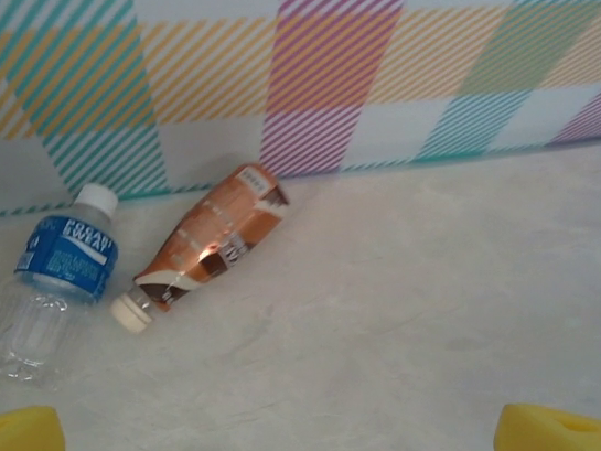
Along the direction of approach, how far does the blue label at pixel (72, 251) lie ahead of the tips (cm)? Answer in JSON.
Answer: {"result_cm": 21.3}
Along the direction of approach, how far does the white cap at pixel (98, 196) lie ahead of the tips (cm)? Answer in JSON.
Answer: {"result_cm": 26.7}
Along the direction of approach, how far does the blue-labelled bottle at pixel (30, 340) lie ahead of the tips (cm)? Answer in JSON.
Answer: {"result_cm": 17.2}
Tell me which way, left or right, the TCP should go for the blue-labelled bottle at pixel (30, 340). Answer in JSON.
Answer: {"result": "left"}
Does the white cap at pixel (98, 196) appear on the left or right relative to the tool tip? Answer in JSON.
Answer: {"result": "left"}
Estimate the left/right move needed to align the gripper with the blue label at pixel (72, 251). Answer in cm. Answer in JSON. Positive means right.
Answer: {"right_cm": -14.5}
